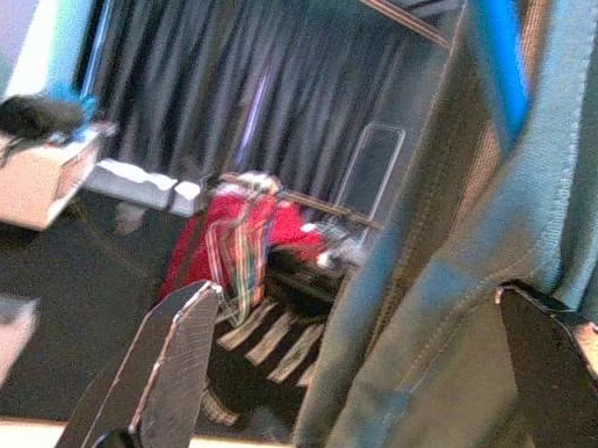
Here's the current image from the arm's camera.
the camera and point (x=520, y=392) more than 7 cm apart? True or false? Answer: true
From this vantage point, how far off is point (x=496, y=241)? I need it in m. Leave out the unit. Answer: 0.107
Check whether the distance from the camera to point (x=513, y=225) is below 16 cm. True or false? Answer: true
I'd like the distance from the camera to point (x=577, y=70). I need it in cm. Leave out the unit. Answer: 9.9
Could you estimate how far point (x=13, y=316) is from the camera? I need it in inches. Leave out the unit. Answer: 39.1
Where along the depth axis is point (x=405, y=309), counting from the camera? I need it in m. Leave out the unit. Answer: 0.121
